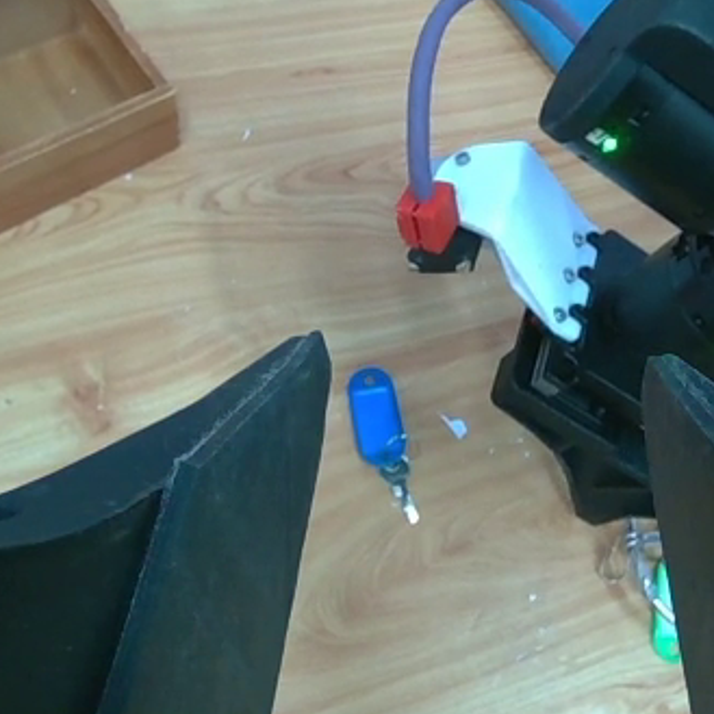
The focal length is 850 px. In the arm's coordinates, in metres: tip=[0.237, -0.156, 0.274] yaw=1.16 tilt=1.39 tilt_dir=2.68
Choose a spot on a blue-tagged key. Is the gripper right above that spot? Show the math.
Blue-tagged key: at (380, 441)
Going straight down, the gripper lands at: (336, 584)
Gap right in the image ≈ 0.013 m
Gap up in the image ≈ 0.062 m
Image right, in the arm's axes = (cos(yaw), sin(yaw)) = (cos(1.16), sin(1.16)) = (0.399, 0.917)
Image up, in the arm's axes = (-sin(yaw), cos(yaw)) = (-0.917, 0.399)
Move = gap right * image right + gap up * image up = 0.013 * (0.399, 0.917) + 0.062 * (-0.917, 0.399) = (-0.052, 0.037) m
New position = tip + move = (0.237, -0.156) + (-0.052, 0.037) = (0.185, -0.119) m
Length of the move = sqrt((-0.052)^2 + 0.037^2) = 0.064 m
Lined up (within 0.02 m)? 0.064 >= 0.02, so no
